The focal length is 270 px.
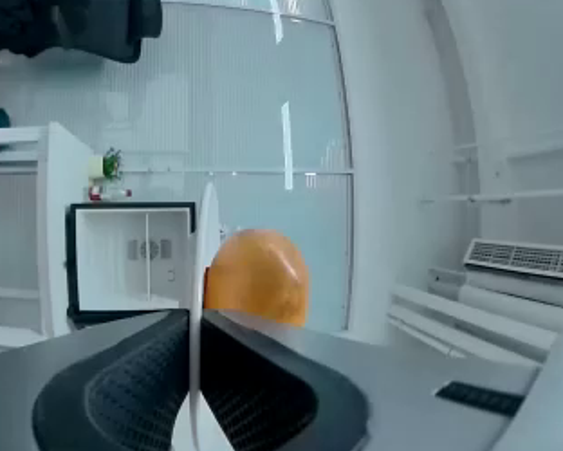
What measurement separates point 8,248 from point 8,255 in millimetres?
41

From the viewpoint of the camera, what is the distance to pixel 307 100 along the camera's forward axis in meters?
1.648

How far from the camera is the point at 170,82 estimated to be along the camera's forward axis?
4.169 ft

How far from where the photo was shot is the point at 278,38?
152.5 centimetres

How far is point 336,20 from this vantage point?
1698 millimetres

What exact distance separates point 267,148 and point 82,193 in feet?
3.419

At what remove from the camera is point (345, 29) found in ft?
5.688

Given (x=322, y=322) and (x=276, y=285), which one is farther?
(x=322, y=322)

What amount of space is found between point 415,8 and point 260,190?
2294 millimetres

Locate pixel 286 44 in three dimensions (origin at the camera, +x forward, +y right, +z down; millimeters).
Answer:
(1550, 91, -1147)

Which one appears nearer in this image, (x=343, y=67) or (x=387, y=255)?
(x=343, y=67)

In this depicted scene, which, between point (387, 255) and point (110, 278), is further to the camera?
point (387, 255)

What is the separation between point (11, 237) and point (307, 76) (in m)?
2.014

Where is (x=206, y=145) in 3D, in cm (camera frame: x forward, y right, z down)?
(140.3, -39.6, -43.8)

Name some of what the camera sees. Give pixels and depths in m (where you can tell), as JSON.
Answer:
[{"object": "open fridge", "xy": [130, 257], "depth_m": 1.019}, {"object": "roll", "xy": [257, 278], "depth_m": 0.138}, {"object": "plate", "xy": [199, 260]}]

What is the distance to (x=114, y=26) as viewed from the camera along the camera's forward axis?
886 mm

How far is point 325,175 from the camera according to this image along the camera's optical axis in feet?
5.749

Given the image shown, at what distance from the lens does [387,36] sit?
1904 mm
